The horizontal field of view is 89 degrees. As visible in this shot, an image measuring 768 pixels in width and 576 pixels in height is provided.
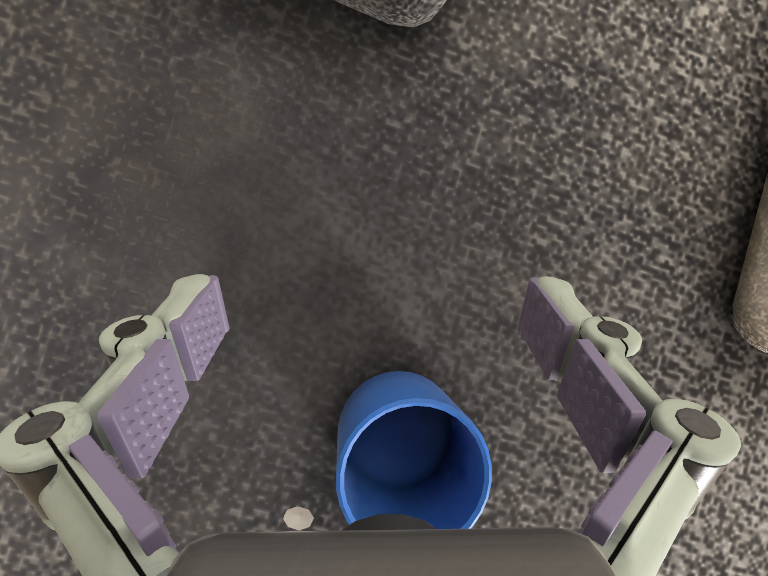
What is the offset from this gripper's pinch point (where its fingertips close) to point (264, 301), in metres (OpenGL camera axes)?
(-0.057, -0.002, -0.056)

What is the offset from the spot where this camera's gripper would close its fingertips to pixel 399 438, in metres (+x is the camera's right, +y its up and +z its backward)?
(0.011, -0.072, -0.060)

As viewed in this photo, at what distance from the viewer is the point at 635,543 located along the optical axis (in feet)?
0.21

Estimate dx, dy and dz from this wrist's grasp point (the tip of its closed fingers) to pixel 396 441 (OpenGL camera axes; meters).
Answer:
(0.009, -0.073, -0.060)

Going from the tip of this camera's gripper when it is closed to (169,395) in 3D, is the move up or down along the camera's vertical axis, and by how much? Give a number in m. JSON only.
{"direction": "down", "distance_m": 0.023}

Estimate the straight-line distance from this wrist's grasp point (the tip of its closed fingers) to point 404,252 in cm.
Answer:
6.9

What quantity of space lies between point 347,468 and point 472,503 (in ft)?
0.19

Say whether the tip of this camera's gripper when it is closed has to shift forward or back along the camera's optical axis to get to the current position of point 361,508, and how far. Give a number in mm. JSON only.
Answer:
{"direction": "forward", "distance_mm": 25}

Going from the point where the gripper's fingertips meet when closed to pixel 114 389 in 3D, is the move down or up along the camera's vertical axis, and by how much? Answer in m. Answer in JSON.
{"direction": "down", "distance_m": 0.018}

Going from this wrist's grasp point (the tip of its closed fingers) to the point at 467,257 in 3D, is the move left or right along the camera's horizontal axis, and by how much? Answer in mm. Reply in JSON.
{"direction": "right", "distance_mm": 47}

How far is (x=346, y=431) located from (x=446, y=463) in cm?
6.7

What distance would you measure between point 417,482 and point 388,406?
75 mm

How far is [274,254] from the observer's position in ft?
0.64

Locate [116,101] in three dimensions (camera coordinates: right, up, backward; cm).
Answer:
(-12.9, 9.0, -18.9)

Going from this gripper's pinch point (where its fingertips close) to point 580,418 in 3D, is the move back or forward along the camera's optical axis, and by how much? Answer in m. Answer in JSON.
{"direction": "back", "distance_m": 0.035}

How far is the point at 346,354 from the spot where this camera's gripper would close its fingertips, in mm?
69

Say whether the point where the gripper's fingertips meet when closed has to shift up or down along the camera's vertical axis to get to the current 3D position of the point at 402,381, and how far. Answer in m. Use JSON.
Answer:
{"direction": "down", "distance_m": 0.038}

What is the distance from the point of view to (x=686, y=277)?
8.66 inches

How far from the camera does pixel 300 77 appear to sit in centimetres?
19.8

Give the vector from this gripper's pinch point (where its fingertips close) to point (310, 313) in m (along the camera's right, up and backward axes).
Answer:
(-0.034, -0.008, -0.058)
